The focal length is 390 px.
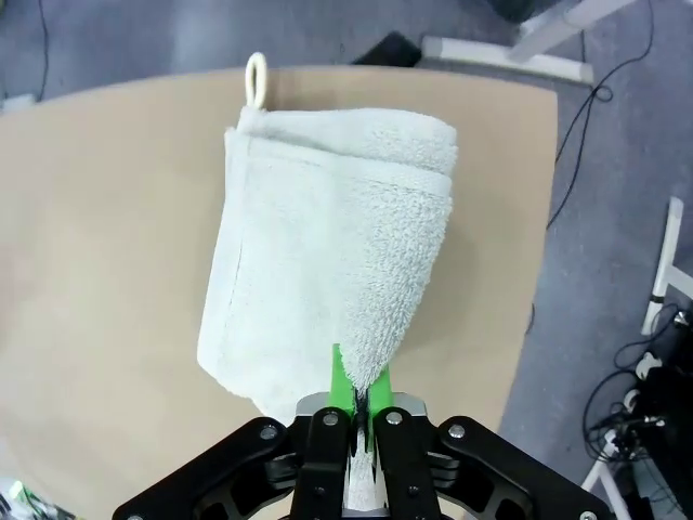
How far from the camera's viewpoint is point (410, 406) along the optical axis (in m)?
0.12

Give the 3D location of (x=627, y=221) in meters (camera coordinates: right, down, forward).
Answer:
(0.921, -0.154, 1.061)

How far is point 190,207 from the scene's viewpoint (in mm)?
256

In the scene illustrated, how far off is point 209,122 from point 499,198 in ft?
0.64

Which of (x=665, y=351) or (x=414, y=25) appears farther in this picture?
(x=665, y=351)

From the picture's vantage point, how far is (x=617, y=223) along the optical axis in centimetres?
106.9

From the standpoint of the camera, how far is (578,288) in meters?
1.15

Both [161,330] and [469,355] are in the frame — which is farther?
[161,330]

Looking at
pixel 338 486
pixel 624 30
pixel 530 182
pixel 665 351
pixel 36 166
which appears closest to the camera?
pixel 338 486

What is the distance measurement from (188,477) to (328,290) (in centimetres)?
8.3

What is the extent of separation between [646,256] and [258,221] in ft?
4.58

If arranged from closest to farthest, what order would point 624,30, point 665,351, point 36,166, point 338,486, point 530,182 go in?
point 338,486 < point 530,182 < point 36,166 < point 624,30 < point 665,351

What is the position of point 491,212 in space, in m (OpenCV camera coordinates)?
(0.091, -0.035, 0.237)

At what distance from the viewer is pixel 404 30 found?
3.129 feet

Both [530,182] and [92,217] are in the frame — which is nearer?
[530,182]

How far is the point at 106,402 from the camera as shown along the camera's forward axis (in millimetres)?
327

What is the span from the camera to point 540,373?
1.26 metres

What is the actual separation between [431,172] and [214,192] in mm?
179

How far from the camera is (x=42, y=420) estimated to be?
362mm

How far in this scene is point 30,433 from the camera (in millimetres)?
380

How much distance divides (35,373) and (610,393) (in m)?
1.71

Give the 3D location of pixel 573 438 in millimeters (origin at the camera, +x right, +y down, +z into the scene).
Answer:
(933, 704, 1336)

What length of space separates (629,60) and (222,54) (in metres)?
1.29
